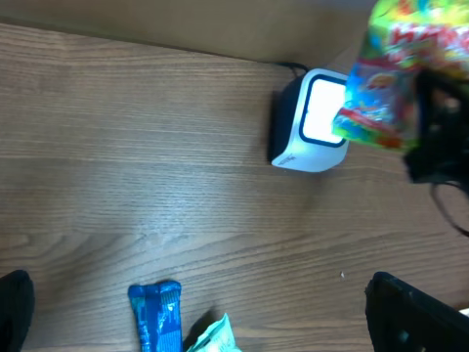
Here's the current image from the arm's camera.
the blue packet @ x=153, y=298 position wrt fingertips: left: 0.05m; down: 0.22m; forward: 0.20m
